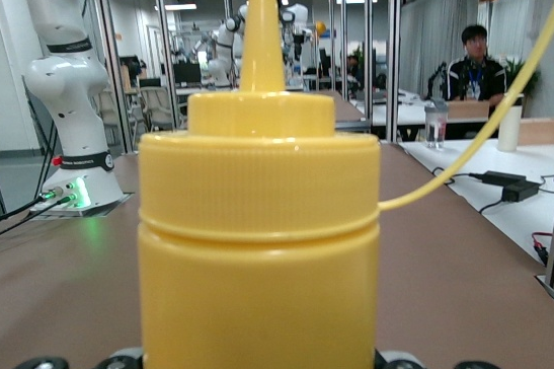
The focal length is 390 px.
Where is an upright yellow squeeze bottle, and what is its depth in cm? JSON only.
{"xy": [259, 243], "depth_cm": 7.3}
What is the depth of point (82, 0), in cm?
99.3
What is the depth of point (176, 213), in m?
0.076
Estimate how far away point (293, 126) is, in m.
0.080
